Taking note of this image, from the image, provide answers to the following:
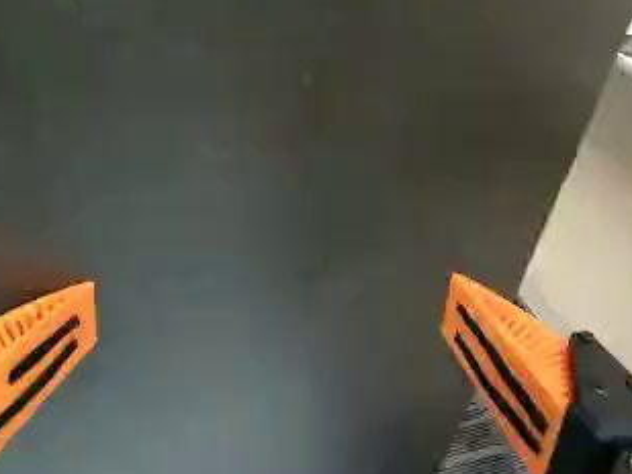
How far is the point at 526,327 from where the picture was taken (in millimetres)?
157

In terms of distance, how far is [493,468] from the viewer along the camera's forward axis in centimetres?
94.0

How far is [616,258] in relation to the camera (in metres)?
0.931

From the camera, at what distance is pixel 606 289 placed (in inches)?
38.05

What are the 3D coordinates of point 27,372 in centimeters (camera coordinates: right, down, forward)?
(-9.1, 4.3, 14.7)

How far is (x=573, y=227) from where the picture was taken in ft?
3.307

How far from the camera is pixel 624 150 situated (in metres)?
0.859

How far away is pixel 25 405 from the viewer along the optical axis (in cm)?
14.6

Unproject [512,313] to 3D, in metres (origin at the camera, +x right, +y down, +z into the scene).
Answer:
(0.059, 0.023, 0.162)

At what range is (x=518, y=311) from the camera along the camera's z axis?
16.8 cm

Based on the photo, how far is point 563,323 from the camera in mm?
1100
